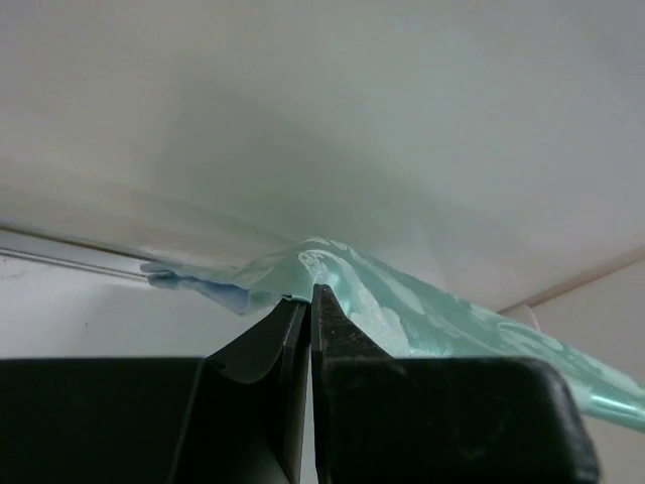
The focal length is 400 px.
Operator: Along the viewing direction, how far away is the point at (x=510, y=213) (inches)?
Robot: 22.7 inches.
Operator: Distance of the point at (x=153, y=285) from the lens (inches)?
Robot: 18.9 inches.
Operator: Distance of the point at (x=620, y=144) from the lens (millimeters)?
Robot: 481 millimeters.
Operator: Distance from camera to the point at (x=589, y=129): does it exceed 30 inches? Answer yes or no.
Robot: No.
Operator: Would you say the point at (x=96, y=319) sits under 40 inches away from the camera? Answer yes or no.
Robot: Yes.
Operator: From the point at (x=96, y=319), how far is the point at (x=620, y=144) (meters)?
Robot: 0.654 meters.
